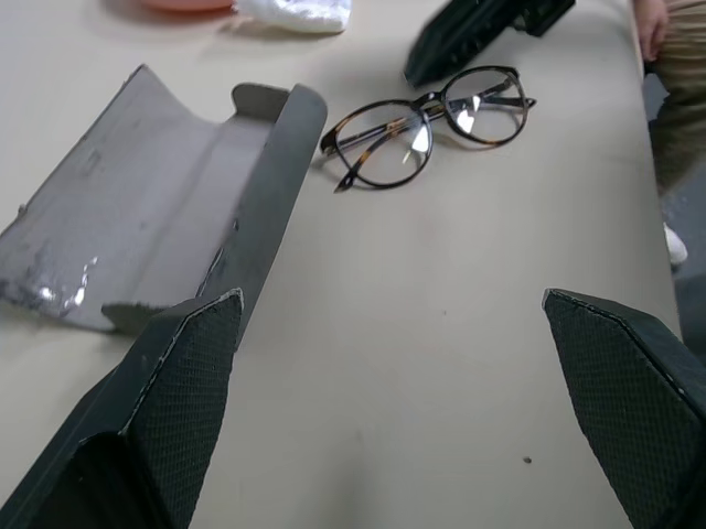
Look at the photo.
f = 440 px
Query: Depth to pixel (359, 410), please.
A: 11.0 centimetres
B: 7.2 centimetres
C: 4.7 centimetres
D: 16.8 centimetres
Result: D: 16.8 centimetres
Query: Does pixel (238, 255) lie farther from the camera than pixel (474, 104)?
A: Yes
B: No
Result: B: No
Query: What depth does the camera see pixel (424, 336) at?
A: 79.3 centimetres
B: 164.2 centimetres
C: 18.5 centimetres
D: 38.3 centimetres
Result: C: 18.5 centimetres
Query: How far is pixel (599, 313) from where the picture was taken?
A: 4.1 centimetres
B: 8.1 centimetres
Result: B: 8.1 centimetres
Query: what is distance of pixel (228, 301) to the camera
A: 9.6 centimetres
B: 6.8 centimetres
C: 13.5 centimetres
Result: A: 9.6 centimetres
